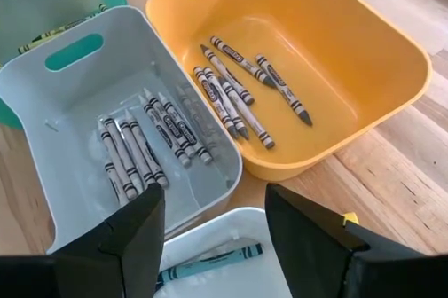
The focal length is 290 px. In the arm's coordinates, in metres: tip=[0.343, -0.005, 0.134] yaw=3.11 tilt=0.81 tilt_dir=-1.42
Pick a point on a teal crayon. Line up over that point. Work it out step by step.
Teal crayon: at (208, 262)
Spot straight below the gripper: (235, 235)
Offset right in the picture ≈ -0.024 m
Offset up in the picture ≈ -0.016 m
Picture right, in the arm's axes = (cos(yaw), sin(yaw)) = (cos(3.11), sin(3.11)) = (-1.000, 0.032)
Picture up, in the arm's axes = (-sin(yaw), cos(yaw)) = (-0.032, -1.000)
Move = offset right · picture right + offset up · picture up = -0.024 · (-1.000, 0.032) + (-0.016) · (-0.032, -1.000) = (0.025, 0.015) m
Goal = tip + move = (0.343, -0.005) + (0.025, 0.015) = (0.368, 0.010) m
Distance to move = √(0.025² + 0.015²) = 0.029 m
Lined up already (within 0.02 m)? 0.029 ≥ 0.02, so no
